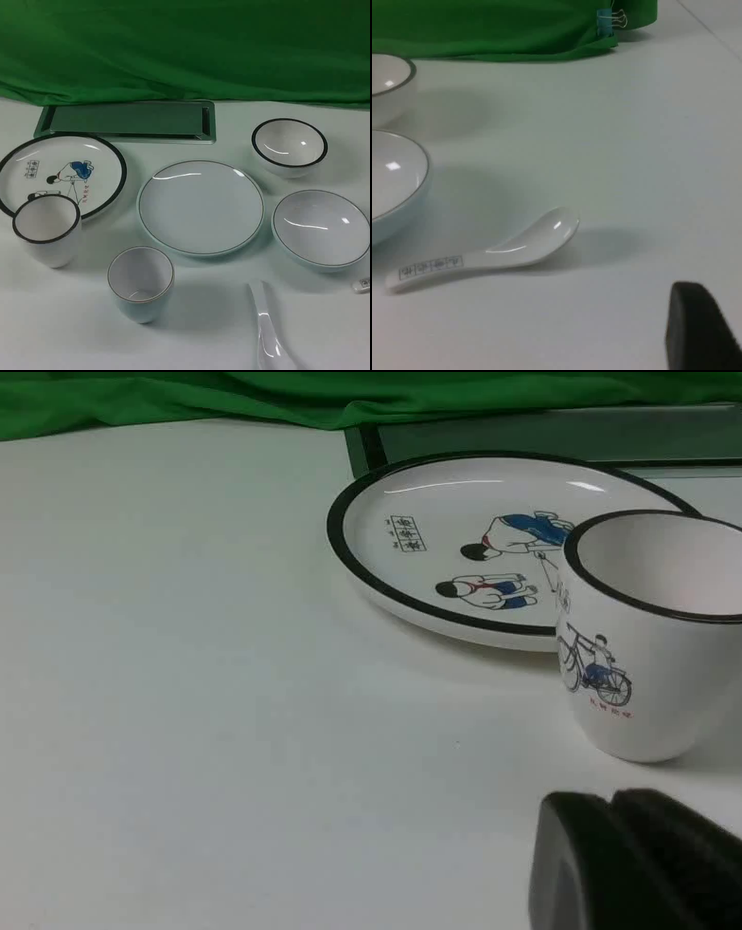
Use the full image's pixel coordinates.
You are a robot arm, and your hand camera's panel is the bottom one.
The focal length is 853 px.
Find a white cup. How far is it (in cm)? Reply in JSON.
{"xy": [668, 664], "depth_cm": 27.8}
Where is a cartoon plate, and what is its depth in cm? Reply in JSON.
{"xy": [450, 500], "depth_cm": 49.0}
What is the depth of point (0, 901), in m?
0.280
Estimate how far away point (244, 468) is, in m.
0.554
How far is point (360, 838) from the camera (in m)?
0.299
